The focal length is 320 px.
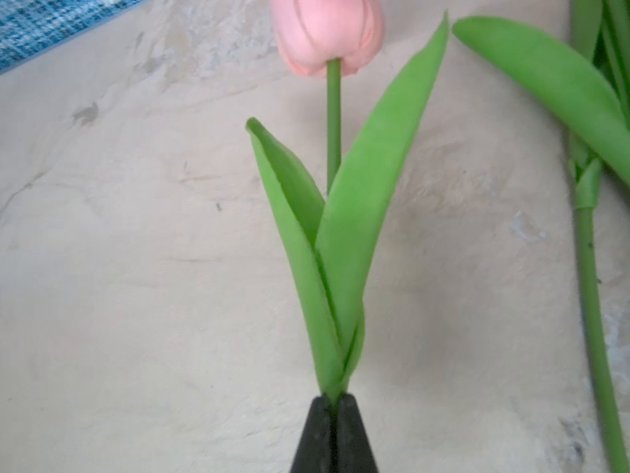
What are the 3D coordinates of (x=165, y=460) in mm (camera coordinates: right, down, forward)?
(-71, 101, 158)

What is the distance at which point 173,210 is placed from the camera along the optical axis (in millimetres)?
189

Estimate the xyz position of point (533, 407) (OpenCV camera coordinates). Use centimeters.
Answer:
(8.3, 6.0, 11.7)

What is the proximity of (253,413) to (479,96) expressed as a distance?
6.82 inches

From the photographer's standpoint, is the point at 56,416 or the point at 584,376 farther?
the point at 56,416

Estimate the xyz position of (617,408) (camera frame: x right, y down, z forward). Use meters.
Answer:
(0.109, 0.058, 0.109)

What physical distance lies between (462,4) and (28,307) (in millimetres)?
297

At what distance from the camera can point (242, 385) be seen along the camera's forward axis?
0.15m

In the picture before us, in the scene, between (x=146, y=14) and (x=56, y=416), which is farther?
(x=146, y=14)

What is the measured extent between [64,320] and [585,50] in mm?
289

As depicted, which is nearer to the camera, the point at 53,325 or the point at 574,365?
the point at 574,365

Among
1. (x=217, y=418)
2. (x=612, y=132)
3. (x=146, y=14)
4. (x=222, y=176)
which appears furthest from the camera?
(x=146, y=14)

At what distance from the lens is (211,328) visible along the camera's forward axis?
165mm

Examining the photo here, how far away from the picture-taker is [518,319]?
0.12 meters

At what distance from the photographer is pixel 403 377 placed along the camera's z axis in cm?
13.3

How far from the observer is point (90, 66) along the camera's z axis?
241mm

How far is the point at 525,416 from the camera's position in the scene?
0.12 m

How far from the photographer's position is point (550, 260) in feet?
0.41

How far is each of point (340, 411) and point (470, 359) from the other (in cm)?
7.0

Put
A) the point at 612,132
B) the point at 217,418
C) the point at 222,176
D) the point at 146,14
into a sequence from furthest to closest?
the point at 146,14, the point at 222,176, the point at 217,418, the point at 612,132

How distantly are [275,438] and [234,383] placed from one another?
0.03 m

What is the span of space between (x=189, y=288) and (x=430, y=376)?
0.412ft

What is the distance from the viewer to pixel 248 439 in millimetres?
148
